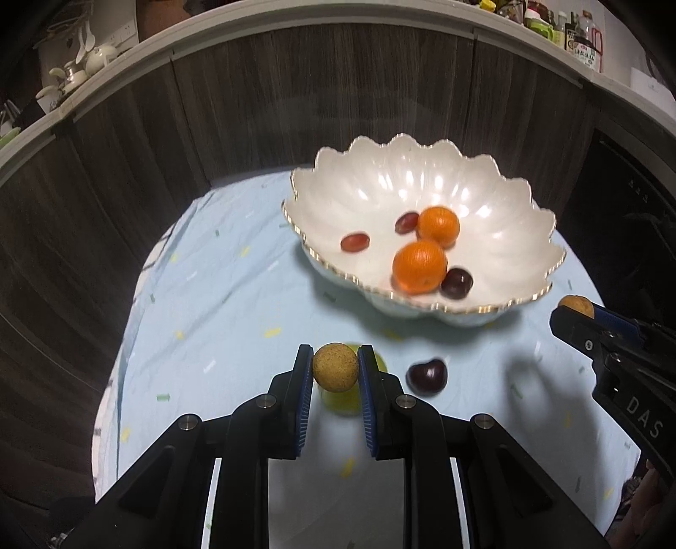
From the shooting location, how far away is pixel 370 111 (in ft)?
1.402

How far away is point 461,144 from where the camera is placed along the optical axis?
473 millimetres

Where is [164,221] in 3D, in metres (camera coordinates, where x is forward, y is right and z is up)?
(0.594, -0.474, 0.182)

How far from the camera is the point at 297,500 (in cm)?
13.0

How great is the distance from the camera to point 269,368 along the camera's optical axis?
0.194 metres

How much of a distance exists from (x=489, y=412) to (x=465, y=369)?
42 mm

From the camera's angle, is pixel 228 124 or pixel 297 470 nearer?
pixel 297 470

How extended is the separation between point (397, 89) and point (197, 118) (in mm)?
409

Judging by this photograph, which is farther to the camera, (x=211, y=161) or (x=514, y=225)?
(x=211, y=161)

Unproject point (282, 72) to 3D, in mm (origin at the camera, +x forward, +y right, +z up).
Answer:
(353, -97, 397)

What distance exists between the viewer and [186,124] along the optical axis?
405 millimetres

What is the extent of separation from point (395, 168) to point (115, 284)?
81.4 centimetres

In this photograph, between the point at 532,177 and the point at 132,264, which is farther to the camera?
the point at 132,264

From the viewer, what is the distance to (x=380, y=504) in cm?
12.6

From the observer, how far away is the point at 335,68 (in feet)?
1.158

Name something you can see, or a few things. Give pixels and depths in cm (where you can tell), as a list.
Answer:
- small tan round fruit (335, 366): 10.3 cm
- dark cherry (427, 376): 16.5 cm
- countertop (528, 47)

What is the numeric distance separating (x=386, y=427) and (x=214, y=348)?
18.2 centimetres

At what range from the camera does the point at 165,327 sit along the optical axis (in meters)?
0.215
